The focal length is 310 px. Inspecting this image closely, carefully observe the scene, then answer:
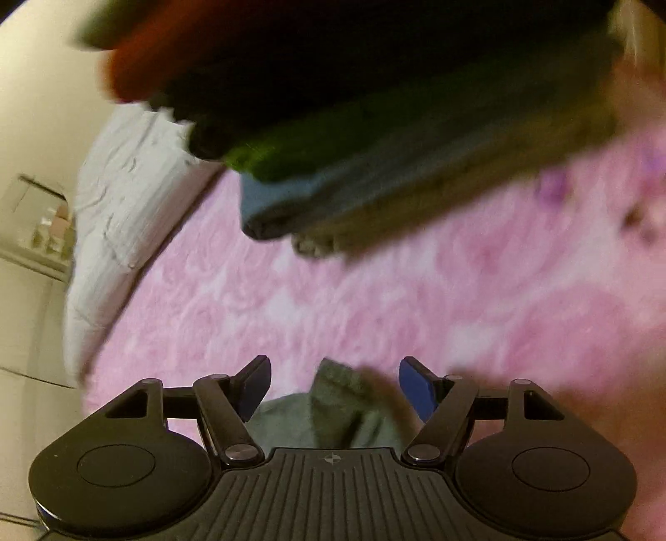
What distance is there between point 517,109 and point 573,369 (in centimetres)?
14.7

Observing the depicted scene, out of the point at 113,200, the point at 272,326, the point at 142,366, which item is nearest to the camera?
the point at 272,326

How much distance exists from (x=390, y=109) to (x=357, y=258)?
0.145 metres

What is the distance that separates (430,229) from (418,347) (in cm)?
8.9

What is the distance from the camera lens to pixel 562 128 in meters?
0.126

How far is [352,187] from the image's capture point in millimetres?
174

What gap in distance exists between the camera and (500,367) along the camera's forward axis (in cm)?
16.9

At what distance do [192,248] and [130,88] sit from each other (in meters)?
0.409

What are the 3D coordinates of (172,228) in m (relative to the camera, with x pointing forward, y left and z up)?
(0.553, 0.326, 0.126)

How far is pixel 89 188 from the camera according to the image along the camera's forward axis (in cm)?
84.8

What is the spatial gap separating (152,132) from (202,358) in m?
0.703

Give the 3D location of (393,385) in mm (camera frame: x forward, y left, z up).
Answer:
(213, -40, -67)

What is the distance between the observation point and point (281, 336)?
298 mm

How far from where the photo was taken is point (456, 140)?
14.2 centimetres

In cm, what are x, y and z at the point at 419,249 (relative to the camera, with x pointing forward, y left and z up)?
(22.8, -6.3, 3.2)

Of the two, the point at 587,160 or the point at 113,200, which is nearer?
the point at 587,160

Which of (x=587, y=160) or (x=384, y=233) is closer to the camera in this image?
(x=587, y=160)

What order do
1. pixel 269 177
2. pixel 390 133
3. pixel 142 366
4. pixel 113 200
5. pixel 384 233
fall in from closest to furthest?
1. pixel 390 133
2. pixel 269 177
3. pixel 384 233
4. pixel 142 366
5. pixel 113 200

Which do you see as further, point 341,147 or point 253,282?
point 253,282

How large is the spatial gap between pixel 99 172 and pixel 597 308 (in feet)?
4.308

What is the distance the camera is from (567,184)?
6.33 inches

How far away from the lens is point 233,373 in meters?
0.327

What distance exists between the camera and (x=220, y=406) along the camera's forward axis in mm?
77
